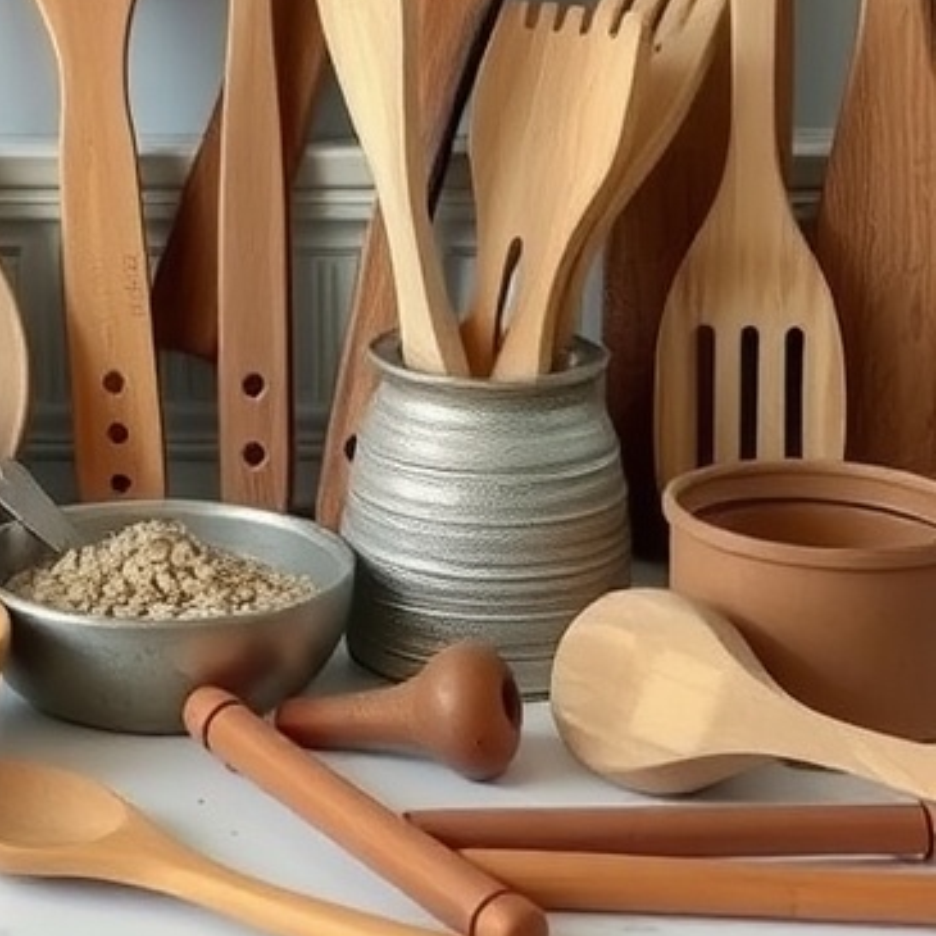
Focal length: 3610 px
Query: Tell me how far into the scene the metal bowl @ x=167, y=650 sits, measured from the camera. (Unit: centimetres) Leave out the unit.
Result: 110.7
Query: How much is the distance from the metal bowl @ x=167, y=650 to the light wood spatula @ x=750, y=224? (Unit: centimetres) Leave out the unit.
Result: 26.3
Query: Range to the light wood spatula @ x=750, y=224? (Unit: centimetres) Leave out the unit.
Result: 122.5
